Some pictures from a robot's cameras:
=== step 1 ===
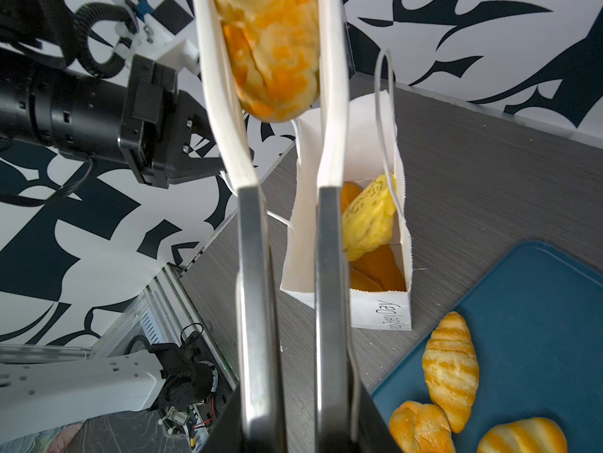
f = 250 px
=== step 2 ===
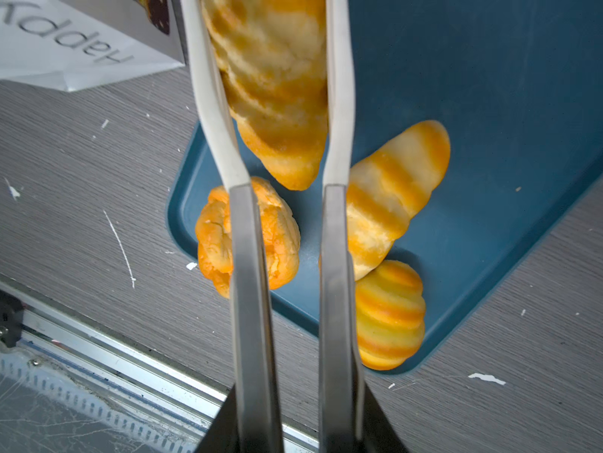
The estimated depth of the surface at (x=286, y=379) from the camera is 27 cm.
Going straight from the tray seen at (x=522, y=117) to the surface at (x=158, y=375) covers 41 cm.
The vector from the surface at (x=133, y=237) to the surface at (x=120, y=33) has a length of 17 cm.
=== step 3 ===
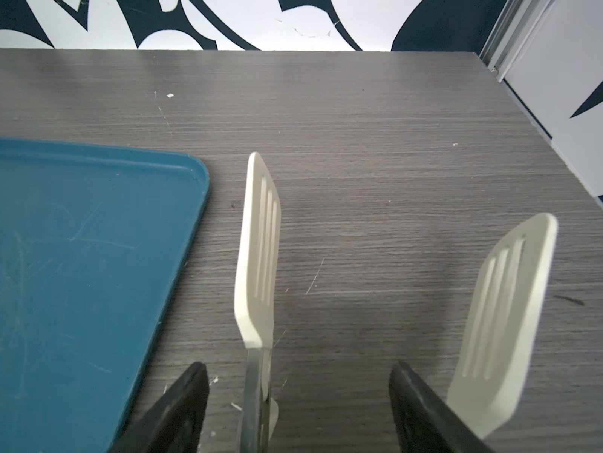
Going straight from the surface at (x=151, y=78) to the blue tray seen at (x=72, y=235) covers 22 cm.
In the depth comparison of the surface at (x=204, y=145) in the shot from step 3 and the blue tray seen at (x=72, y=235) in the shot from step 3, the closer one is the blue tray seen at (x=72, y=235) in the shot from step 3.
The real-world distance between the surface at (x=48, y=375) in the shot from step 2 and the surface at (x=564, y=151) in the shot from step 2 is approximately 56 cm.
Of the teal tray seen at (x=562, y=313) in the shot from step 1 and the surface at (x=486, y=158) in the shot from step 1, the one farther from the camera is the surface at (x=486, y=158) in the shot from step 1.
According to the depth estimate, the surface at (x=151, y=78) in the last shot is 31 cm from the camera.
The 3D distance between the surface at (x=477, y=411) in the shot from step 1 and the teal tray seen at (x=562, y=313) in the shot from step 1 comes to 17 cm.
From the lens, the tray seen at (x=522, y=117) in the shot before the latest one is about 18 cm away.
